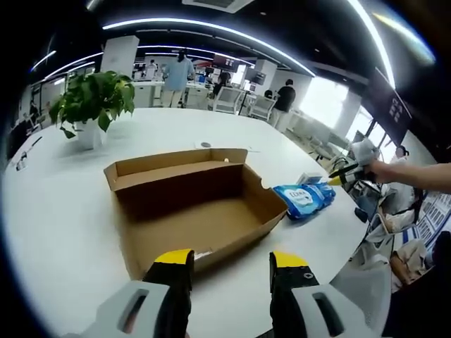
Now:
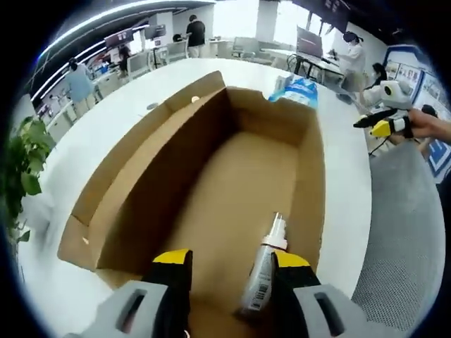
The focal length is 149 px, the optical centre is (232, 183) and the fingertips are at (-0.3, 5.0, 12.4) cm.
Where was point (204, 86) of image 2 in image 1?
[234, 155]
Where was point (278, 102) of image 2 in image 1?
[268, 191]
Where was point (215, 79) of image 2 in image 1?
[242, 154]
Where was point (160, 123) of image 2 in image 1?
[199, 160]
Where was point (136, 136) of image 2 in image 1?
[180, 157]
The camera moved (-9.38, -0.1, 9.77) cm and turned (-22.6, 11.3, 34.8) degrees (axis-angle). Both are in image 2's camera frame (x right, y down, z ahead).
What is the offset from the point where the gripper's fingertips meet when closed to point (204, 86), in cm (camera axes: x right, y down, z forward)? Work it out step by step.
Match in image 1: (234, 155)
Lens distortion: too large to triangulate
Estimated depth: about 22.5 cm
Right of the camera: about -5.1 cm
Down from the camera: about -17.6 cm
Offset = (right, down, depth) - fingertips = (-5.1, -17.6, 22.5) - (-0.3, 5.0, 12.4) = (-4.8, -22.6, 10.1) cm
Would the fingertips close on that exact spot? no
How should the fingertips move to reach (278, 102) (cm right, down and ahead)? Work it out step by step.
Match in image 1: (268, 191)
Lens distortion: too large to triangulate
Estimated depth: about 19.8 cm
Right of the camera: about 7.3 cm
Down from the camera: about -12.6 cm
Offset = (right, down, depth) - fingertips = (7.3, -12.6, 19.8) - (-0.3, 5.0, 12.4) = (7.6, -17.6, 7.4) cm
Would the fingertips close on that exact spot? no
